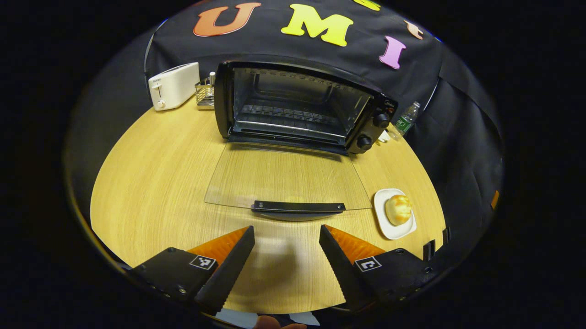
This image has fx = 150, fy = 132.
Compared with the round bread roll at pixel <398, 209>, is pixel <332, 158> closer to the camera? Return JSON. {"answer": false}
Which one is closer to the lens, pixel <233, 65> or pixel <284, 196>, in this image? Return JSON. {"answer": "pixel <233, 65>"}
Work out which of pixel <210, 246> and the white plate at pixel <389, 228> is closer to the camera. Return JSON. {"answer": "pixel <210, 246>"}
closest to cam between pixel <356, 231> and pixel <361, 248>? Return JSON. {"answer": "pixel <361, 248>"}
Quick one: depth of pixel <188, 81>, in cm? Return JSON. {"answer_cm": 32.5}
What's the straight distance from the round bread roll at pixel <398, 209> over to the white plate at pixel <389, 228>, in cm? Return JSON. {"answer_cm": 5.1}
